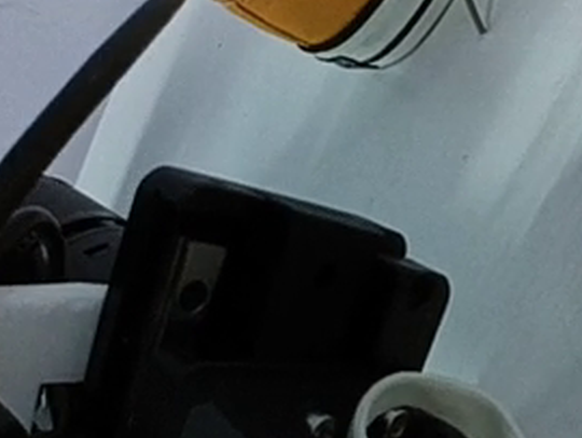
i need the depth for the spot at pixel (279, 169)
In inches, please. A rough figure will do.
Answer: 13 in, roughly.
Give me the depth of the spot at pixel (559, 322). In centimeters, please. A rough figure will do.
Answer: Maybe 19 cm.
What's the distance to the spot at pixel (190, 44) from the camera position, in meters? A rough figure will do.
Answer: That's 0.49 m.
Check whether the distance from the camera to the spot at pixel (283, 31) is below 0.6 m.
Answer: yes
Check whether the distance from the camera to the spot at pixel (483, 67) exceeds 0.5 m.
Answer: no
